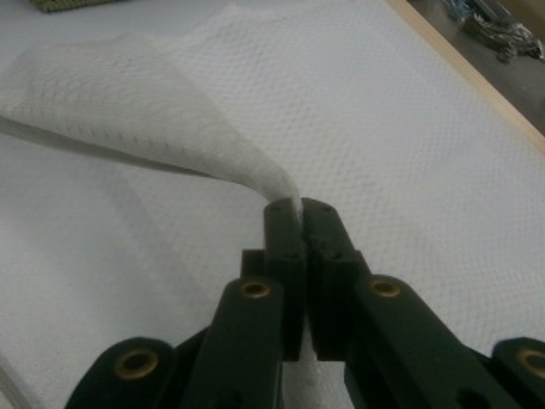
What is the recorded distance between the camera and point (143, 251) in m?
0.195

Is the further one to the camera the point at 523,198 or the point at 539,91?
the point at 539,91

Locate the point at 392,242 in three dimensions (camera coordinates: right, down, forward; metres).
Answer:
(0.080, 0.025, 0.248)

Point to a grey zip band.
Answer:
[72, 145]

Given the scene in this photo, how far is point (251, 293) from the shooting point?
7.0 cm

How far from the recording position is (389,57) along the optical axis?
0.350m

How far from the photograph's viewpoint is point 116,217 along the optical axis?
0.650ft

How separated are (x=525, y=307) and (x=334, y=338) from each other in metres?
0.245

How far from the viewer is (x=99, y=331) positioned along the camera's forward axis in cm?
17.2

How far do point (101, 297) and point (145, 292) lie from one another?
21 millimetres

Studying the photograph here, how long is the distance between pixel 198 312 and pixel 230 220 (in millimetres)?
56

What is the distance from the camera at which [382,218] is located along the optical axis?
25.5 cm

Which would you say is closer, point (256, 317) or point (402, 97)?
point (256, 317)

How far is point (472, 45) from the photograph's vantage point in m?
1.851

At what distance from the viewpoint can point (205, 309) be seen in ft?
0.625

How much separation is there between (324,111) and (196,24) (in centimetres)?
12.5

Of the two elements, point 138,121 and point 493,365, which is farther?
point 138,121

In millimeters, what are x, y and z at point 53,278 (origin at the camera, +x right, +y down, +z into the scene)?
(-107, 36, 176)
